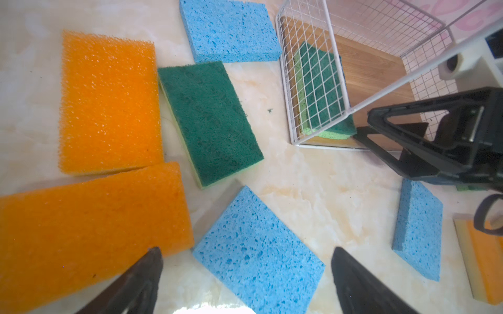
<question>If the green sponge at column 222, row 147 were turned to face the orange sponge at column 77, row 231, would it be facing to the right or left in the photo?</question>
<answer>Left.</answer>
<question>Splitting the picture with one vertical line so the blue sponge at column 250, row 251 and the orange sponge at column 77, row 231 land on different sides, which side gets the blue sponge at column 250, row 251: left or right?</question>
<answer>Right.</answer>
<question>Cutting away the image from the bottom up, is the orange sponge at column 77, row 231 gone before the green sponge at column 222, row 147?</question>
<answer>Yes.</answer>
